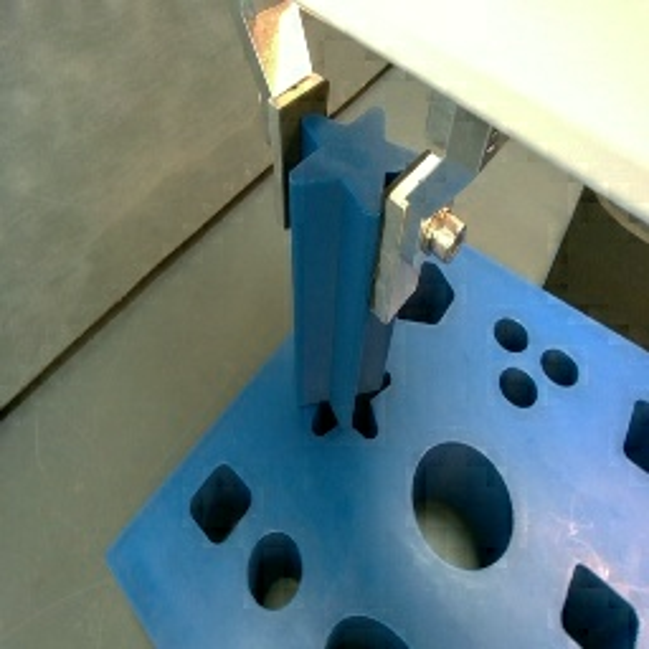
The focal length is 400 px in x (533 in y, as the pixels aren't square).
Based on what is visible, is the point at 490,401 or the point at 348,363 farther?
the point at 490,401

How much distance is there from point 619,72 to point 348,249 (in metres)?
0.08

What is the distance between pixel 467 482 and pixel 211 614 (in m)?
0.13

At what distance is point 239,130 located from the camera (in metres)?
0.37

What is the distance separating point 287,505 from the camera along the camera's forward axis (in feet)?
0.57

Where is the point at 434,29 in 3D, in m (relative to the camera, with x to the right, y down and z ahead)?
(0.023, -0.044, 0.077)

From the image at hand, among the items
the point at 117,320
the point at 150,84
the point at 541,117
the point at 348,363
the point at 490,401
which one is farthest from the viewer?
the point at 150,84

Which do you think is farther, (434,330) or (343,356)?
(434,330)

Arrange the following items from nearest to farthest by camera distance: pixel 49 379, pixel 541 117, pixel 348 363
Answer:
pixel 541 117 → pixel 348 363 → pixel 49 379

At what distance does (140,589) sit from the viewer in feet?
0.52

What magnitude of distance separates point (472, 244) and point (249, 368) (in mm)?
201

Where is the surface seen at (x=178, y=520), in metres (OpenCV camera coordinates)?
(-0.060, 0.064, 0.173)

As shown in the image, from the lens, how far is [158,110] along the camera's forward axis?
32.6cm

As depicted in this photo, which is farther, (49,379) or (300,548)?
(49,379)

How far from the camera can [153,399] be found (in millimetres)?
263

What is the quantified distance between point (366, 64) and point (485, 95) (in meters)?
0.45

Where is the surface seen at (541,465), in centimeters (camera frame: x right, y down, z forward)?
(10.3, 4.8, 18.1)

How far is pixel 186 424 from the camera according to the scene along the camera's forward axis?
0.830 ft

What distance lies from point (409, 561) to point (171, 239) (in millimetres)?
262

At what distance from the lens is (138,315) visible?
302 millimetres

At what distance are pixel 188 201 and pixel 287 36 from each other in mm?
234

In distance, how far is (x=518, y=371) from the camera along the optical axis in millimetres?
208

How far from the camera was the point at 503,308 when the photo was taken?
0.752 ft
